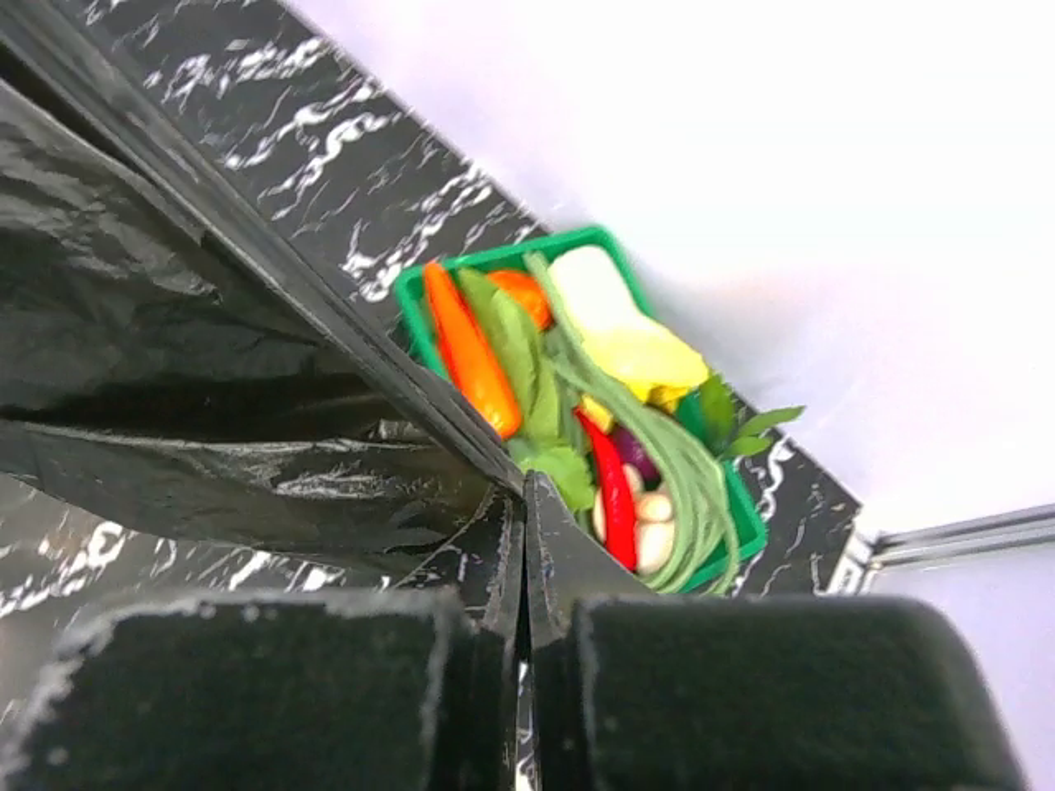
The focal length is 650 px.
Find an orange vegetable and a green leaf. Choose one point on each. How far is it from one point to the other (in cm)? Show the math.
Orange vegetable: pixel (473, 369), depth ≈ 57.1 cm
Green leaf: pixel (764, 421), depth ≈ 61.9 cm
Difference in the image plane ≈ 27.8 cm
Depth difference = 61.9 − 57.1 = 4.8 cm
Total distance = √(difference in the image plane² + depth difference²) = √(27.8² + 4.8²) = 28.2 cm
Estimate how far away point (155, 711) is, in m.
0.031
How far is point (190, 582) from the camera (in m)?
0.510
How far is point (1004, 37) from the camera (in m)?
0.395
